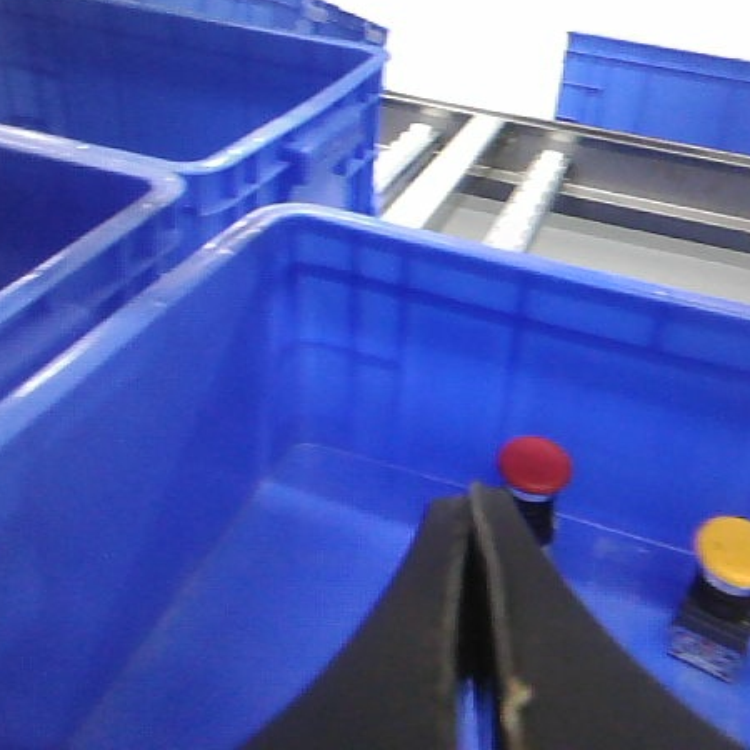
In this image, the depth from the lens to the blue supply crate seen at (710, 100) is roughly 54 in.
